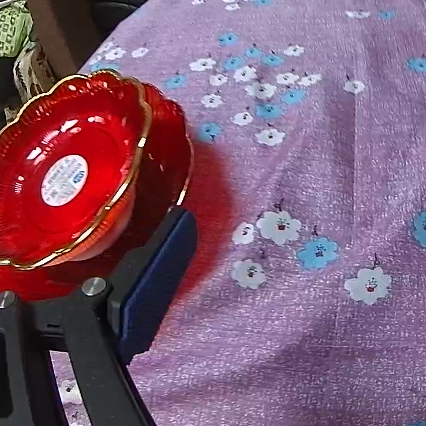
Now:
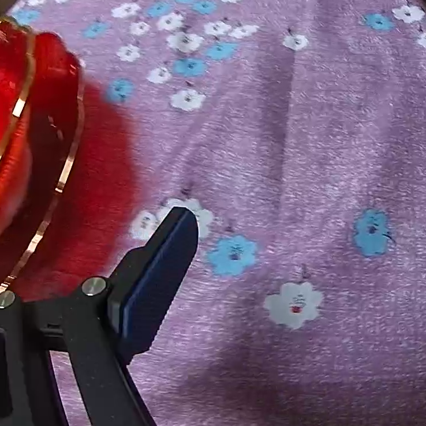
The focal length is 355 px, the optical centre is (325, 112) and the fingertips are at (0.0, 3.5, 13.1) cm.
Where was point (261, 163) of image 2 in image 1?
[336, 182]
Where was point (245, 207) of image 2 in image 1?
[325, 216]
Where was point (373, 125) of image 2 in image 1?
[422, 148]
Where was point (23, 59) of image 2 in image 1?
[138, 105]
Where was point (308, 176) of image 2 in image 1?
[374, 190]
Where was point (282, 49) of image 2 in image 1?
[344, 93]
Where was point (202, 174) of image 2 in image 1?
[290, 192]
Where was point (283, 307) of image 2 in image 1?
[360, 288]
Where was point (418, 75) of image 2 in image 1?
out of view
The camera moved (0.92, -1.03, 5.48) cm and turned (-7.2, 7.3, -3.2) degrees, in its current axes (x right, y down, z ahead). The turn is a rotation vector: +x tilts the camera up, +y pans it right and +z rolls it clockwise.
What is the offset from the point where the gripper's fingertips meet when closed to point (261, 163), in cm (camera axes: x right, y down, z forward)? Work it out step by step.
In image 1: (336, 182)
Lens distortion: small
Corrected for the turn = (336, 182) rotated by (7.2, -7.3, 3.2) degrees = (288, 136)
Shift in x = 288 - 261 = 27 px
Pixels from centre = 288 - 325 = -37 px
Depth = (focal length * move right - pixels from centre * move ahead) / shift = (355 * 0.92 - (-37) * 5.48) / 27 = (326.6 - (-202.76)) / 27 = 529.36 / 27 = 19.6 cm
Right of the camera = (x - centre x) * depth / focal length = (261 - 325) * 19.6 / 355 = -3.5 cm
Down from the camera = (y - centre y) * depth / focal length = (163 - 112) * 19.6 / 355 = 2.8 cm
From the fingertips = (right, down, depth) - fingertips = (-3.5, 2.8, 19.6) - (0.0, 3.5, 13.1) = (-3.5, -0.7, 6.5) cm
Between the fingers? no
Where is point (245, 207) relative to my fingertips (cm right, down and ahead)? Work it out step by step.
In image 1: (325, 216)
Lens distortion: small
Corrected for the turn = (325, 216) rotated by (7.2, -7.3, 3.2) degrees = (276, 168)
Shift in y = 168 - 207 = -39 px
Pixels from centre = 168 - 112 = 56 px
Depth = (focal length * move down - pixels from centre * move ahead) / shift = (355 * (-1.03) - 56 * 5.48) / (-39) = (-365.65 - 306.88) / (-39) = -672.53 / (-39) = 17.2 cm
Right of the camera ~ -4.1 cm
Down from the camera ~ 4.8 cm
From the fingertips = (right, down, depth) - fingertips = (-4.1, 4.8, 17.2) - (0.0, 3.5, 13.1) = (-4.1, 1.3, 4.1) cm
Between the fingers? no
